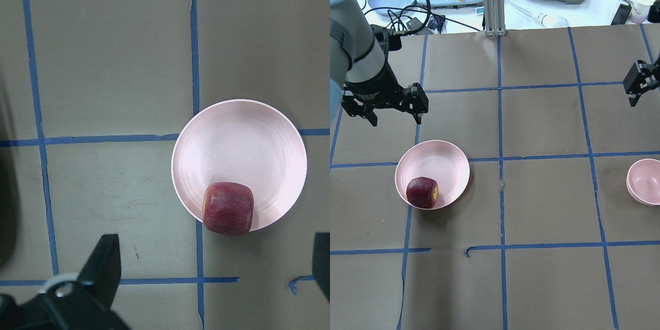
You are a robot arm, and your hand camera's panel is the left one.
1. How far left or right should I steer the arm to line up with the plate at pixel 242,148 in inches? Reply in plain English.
Lining my fingers up with the plate at pixel 242,148 takes a sideways move of 2 inches to the right.
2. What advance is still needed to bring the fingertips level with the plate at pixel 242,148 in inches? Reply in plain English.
Ignoring sideways offset, the plate at pixel 242,148 is ahead of the fingertips along the tool axis by 13 inches.
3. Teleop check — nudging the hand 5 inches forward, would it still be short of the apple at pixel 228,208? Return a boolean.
true
